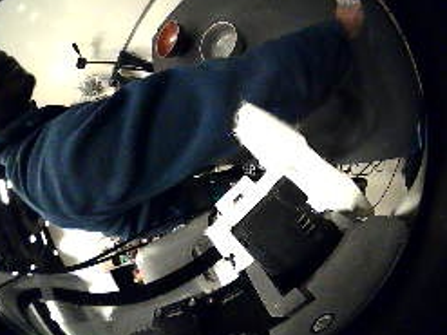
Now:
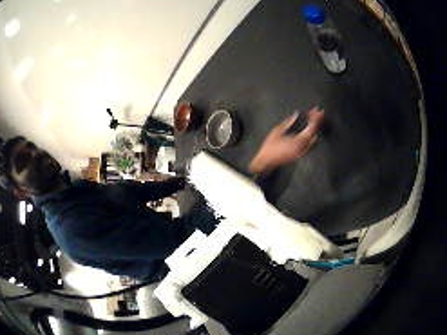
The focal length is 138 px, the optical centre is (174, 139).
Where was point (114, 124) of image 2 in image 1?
[82, 62]
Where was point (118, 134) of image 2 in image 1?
[87, 77]
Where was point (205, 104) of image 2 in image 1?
[193, 27]
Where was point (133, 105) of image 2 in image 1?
[103, 39]
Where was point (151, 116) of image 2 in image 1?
[124, 52]
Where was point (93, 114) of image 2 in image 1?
[57, 56]
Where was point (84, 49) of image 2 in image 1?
out of view
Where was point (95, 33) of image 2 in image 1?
out of view
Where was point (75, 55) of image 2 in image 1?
out of view
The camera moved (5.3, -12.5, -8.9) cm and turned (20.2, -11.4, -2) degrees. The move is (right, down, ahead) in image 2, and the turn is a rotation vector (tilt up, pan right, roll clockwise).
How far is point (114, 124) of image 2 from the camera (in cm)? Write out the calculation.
Same point in image 1: (82, 62)
Lens distortion: too large to triangulate
Depth by eye: about 121.8 cm
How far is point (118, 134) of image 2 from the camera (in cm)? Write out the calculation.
Same point in image 1: (87, 77)
Lens distortion: too large to triangulate
Depth by eye: about 163.8 cm
